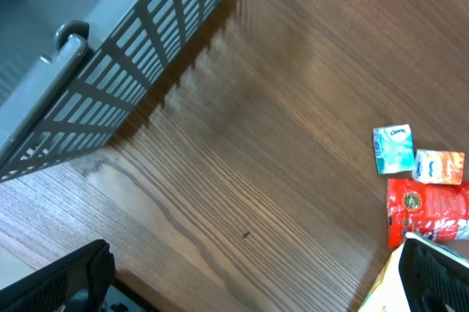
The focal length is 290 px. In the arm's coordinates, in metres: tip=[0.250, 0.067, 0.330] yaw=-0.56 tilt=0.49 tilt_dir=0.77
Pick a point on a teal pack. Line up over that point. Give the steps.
Teal pack: pixel (393, 142)
Spot straight below the gripper: (227, 179)
Gap right in the picture ≈ 0.251 m
Gap up in the picture ≈ 0.058 m
Picture right, in the arm's axes = (cos(yaw), sin(yaw)) = (cos(-0.56), sin(-0.56)) = (0.847, -0.531)
Picture up, in the arm's axes = (-sin(yaw), cos(yaw)) = (0.531, 0.847)
Move = gap right × picture right + gap up × picture up = 0.251 × (0.847, -0.531) + 0.058 × (0.531, 0.847) = (0.243, -0.084) m
New position = tip + move = (0.250, 0.067) + (0.243, -0.084) = (0.493, -0.017) m
Distance to move = √(0.243² + (-0.084)²) = 0.257 m
Lined up before moving (within 0.02 m)? 0.257 ≥ 0.02, so no
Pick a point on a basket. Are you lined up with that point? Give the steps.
Basket: pixel (55, 101)
Spot straight below the gripper: (227, 179)
Gap right in the picture ≈ -0.121 m
Gap up in the picture ≈ 0.068 m
Picture right, in the arm's axes = (cos(yaw), sin(yaw)) = (cos(-0.56), sin(-0.56)) = (0.847, -0.531)
Picture up, in the arm's axes = (-sin(yaw), cos(yaw)) = (0.531, 0.847)
Move = gap right × picture right + gap up × picture up = -0.121 × (0.847, -0.531) + 0.068 × (0.531, 0.847) = (-0.066, 0.122) m
New position = tip + move = (0.250, 0.067) + (-0.066, 0.122) = (0.184, 0.189) m
Distance to move = √((-0.066)² + 0.122²) = 0.139 m
Lined up (within 0.02 m)? 0.139 ≥ 0.02, so no
